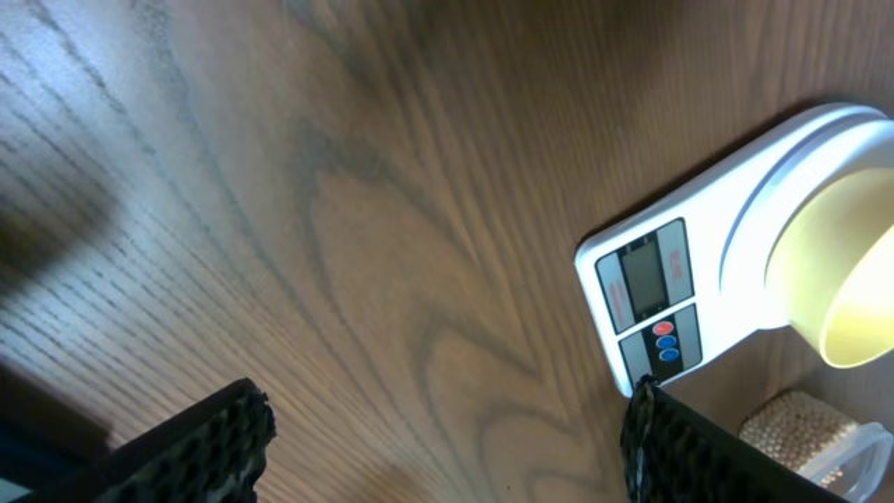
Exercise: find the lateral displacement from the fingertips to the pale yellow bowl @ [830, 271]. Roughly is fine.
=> 0.19 meters to the right
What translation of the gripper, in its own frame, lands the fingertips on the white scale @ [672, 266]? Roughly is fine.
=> 0.13 meters to the right, 0.05 meters down and 0.16 meters forward
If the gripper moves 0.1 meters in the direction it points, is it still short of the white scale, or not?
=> yes
